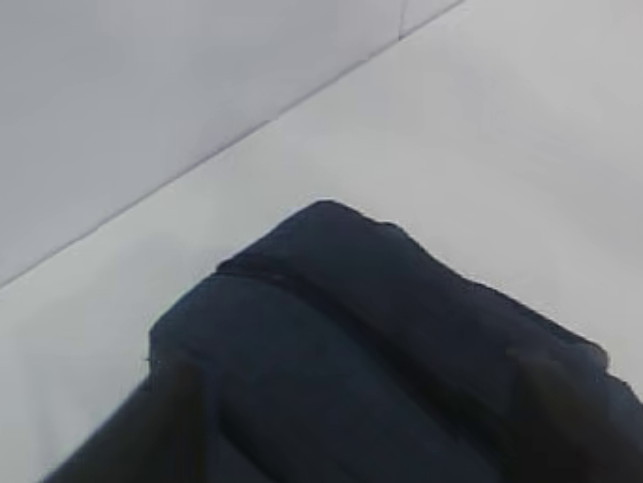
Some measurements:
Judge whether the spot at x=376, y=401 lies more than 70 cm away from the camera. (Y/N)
N
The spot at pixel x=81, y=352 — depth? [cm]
About 58.9 cm
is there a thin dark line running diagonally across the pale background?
Yes, in the upper left.
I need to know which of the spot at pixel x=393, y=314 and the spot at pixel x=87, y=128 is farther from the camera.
The spot at pixel x=87, y=128
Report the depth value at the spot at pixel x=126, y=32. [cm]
About 53.6 cm
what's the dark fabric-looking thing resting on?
It looks to be resting on a plain white surface.
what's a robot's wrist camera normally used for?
Seeing what the gripper is working on.
